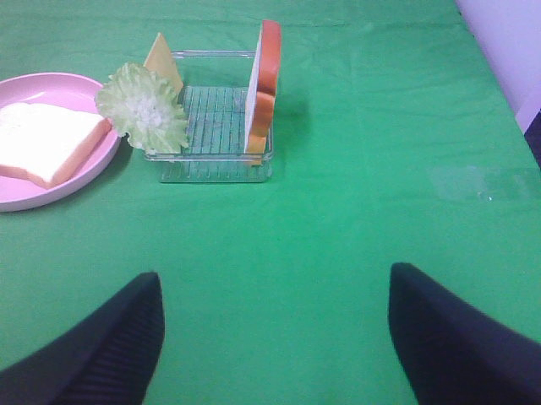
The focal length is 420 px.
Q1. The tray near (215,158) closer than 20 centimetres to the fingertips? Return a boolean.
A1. False

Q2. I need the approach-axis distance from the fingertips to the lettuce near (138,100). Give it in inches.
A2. 13.7 inches

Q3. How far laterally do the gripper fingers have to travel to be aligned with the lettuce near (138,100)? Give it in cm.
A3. 13.2 centimetres left

